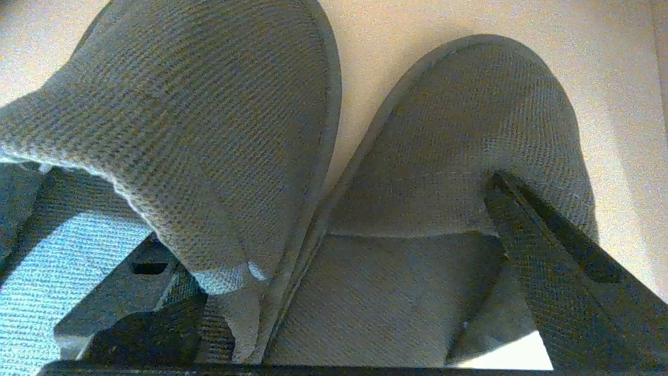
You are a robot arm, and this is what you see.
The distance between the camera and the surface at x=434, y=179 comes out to 137 mm.
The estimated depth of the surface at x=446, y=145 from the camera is 136 mm.
